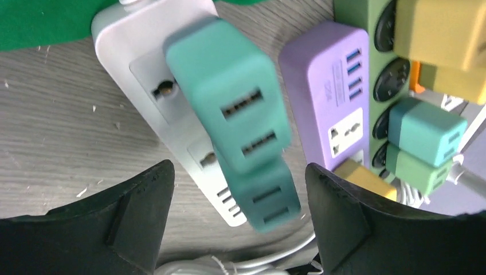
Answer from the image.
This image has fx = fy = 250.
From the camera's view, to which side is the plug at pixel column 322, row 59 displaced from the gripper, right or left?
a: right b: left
a
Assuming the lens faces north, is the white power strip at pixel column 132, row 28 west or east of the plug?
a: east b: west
b
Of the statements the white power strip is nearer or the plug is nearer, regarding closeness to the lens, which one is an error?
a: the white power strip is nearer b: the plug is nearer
b
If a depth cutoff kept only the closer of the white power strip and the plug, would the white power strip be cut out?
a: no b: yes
a
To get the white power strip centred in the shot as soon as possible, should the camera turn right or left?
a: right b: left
b
